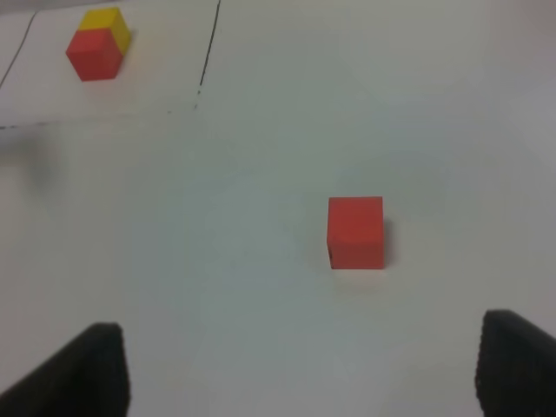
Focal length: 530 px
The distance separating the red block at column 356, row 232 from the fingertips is 26.1 cm.
